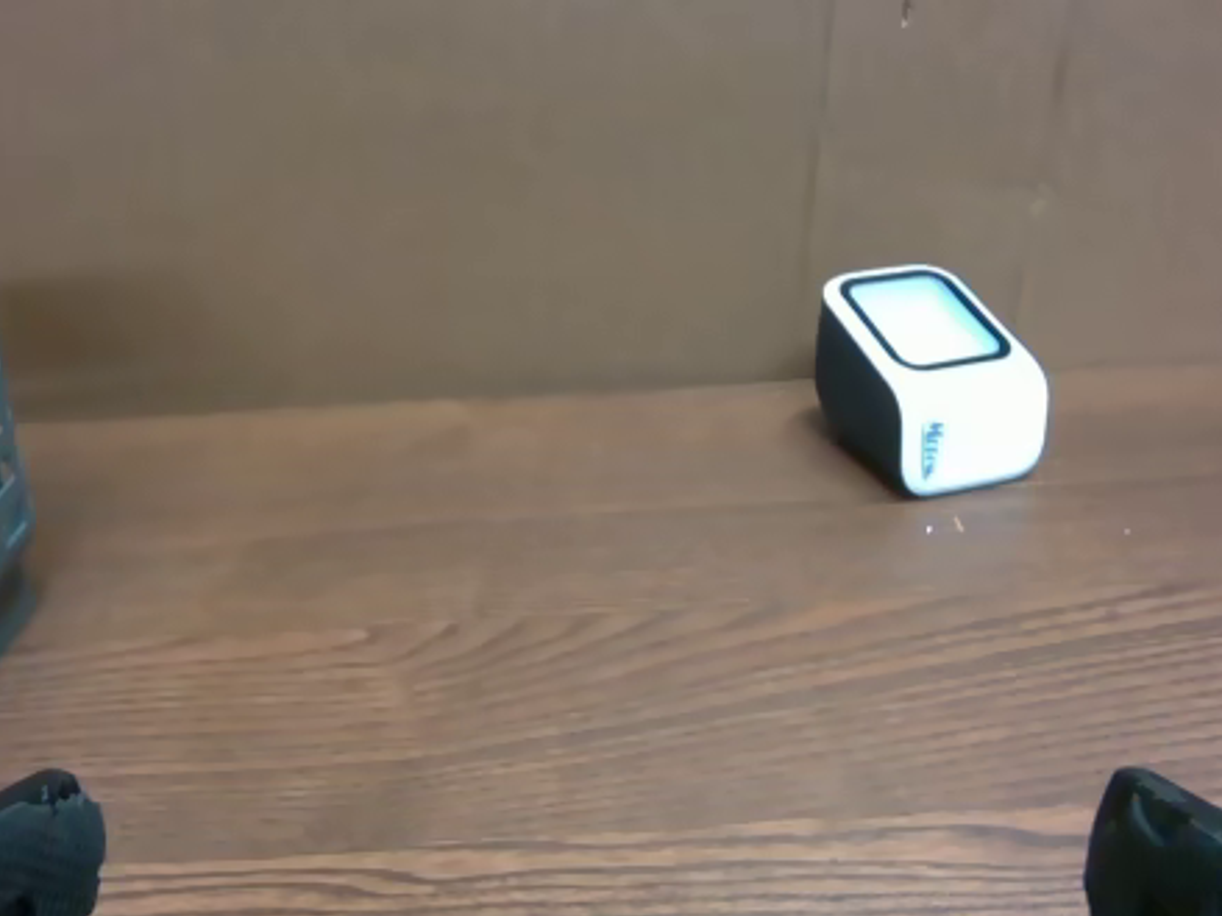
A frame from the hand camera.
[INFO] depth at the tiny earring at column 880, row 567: not visible
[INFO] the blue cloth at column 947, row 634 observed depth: can't see any blue cloth
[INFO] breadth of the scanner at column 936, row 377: 0.12 metres
